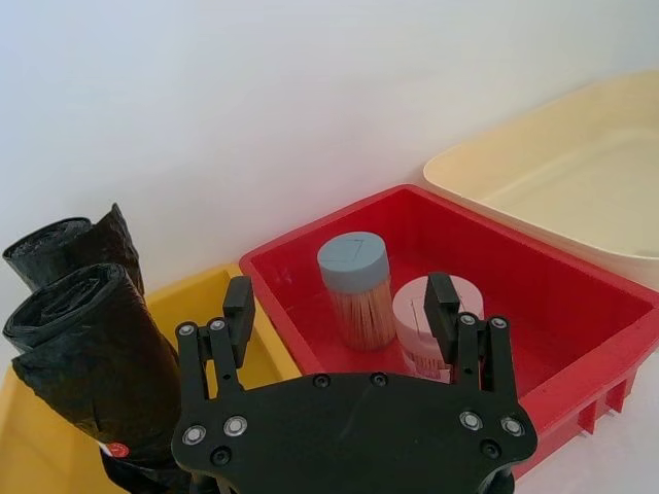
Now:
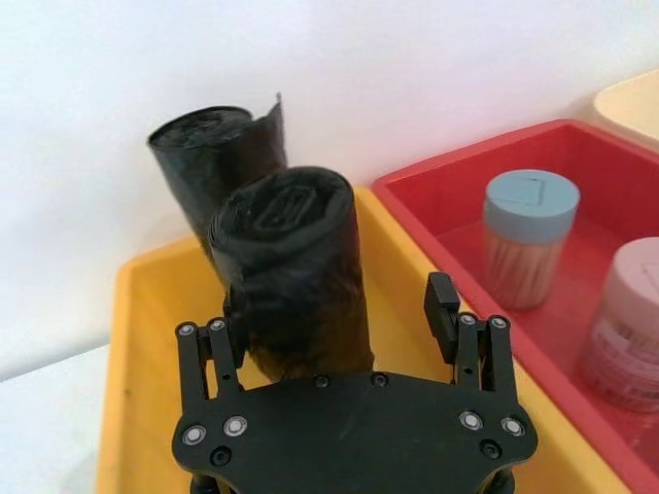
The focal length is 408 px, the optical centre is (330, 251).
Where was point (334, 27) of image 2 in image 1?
[183, 141]
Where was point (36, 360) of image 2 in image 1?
out of view
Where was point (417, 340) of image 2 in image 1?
hidden
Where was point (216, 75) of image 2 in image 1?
[86, 190]
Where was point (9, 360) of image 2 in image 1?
out of view
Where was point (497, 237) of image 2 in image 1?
[331, 291]
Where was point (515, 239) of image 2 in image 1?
[342, 291]
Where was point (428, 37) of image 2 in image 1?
[268, 138]
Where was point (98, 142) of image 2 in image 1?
out of view
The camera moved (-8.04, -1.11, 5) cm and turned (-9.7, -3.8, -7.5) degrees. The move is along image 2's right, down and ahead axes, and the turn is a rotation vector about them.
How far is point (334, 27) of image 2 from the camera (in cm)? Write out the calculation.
Match in image 1: (183, 141)
Lens distortion: small
Without the rotation = (183, 141) rotated by (9.7, 3.8, 7.5) degrees = (225, 48)
Disparity in x = 225 - 334 = -109 px
Pixels from centre = 225 - 330 = -105 px
Depth = (focal length × move right - pixels from centre × move ahead) / disparity = (408 × (-8.04) - (-105) × 5) / (-109) = (-3280.32 - (-525)) / (-109) = -2755.32 / (-109) = 25.3 cm
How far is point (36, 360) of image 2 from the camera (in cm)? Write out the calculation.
Match in image 1: out of view, so can't triangulate
Depth by eye ≈ 31.3 cm
